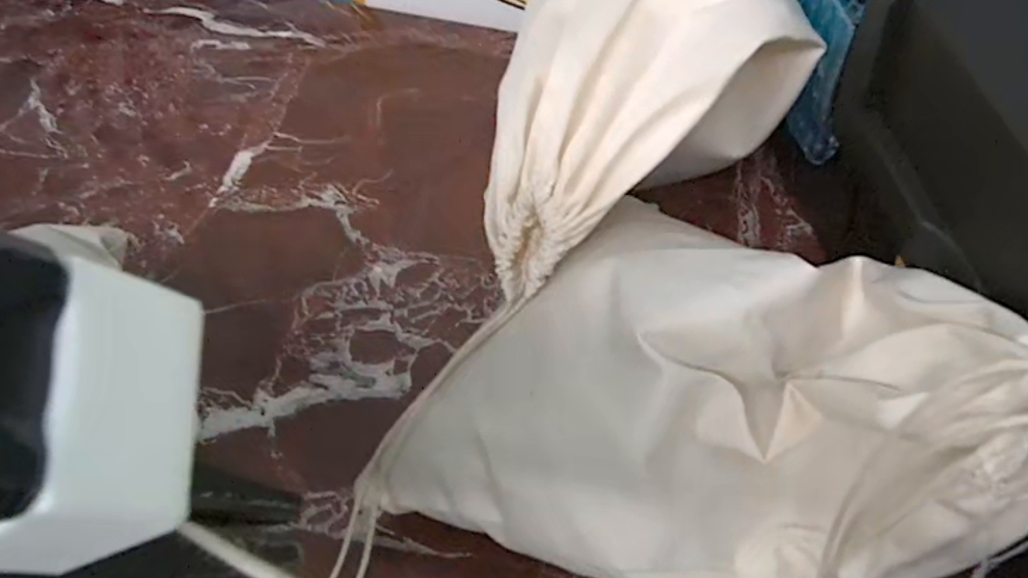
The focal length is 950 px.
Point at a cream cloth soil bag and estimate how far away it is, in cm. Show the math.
Position in the image: (724, 425)
Opposite edges: (494, 256), (1010, 546)
Size in the image = √((1010 - 494)² + (546 - 256)²) = 592 px
True size ≈ 21.9 cm
Distance = focal length · true size / size in the image = 950 · 21.9 / 592 = 35.1 cm
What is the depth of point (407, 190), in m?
0.529
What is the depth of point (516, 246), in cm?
39.1
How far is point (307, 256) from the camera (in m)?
0.497
